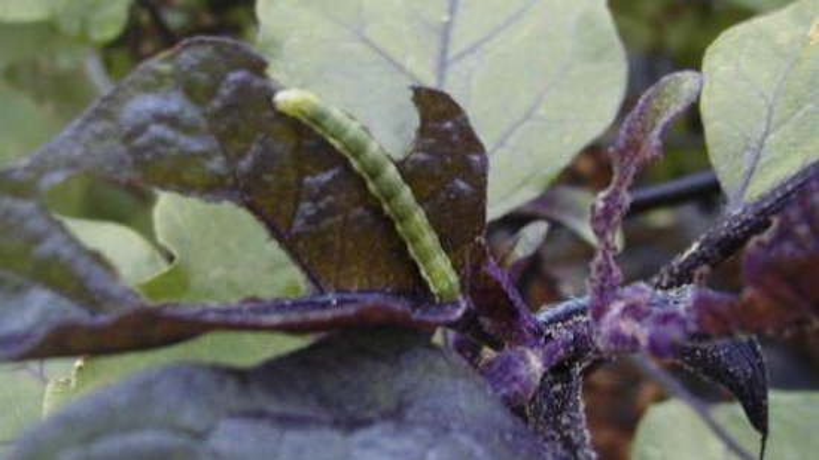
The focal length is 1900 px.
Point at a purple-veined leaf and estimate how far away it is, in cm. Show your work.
Pixel: (734, 374)
Endpoints: (706, 346), (767, 435)
Size in the image = √((767 − 706)² + (435 − 346)²) = 108 px
Real size ≈ 1.2 cm
Distance from the camera = focal length × real size / size in the image = 1900 × 1.2 / 108 = 21.1 cm
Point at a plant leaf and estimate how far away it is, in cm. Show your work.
Pixel: (270, 164)
Endpoints: (78, 119), (484, 218)
Size in the image = √((484 − 78)² + (218 − 119)²) = 418 px
Real size ≈ 4.3 cm
Distance from the camera = focal length × real size / size in the image = 1900 × 4.3 / 418 = 19.5 cm
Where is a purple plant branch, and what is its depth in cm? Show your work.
Pixel: (624, 173)
Endpoints: (591, 316), (669, 75)
Size in the image = √((669 − 591)² + (316 − 75)²) = 253 px
Real size ≈ 2.7 cm
Distance from the camera = focal length × real size / size in the image = 1900 × 2.7 / 253 = 20.3 cm
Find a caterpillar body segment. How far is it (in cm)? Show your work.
Pixel: (378, 185)
Endpoints: (303, 90), (459, 296)
Size in the image = √((459 − 303)² + (296 − 90)²) = 258 px
Real size ≈ 2.7 cm
Distance from the camera = focal length × real size / size in the image = 1900 × 2.7 / 258 = 19.9 cm
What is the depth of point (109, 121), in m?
0.19
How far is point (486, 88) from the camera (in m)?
0.25
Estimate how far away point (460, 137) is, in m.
0.21
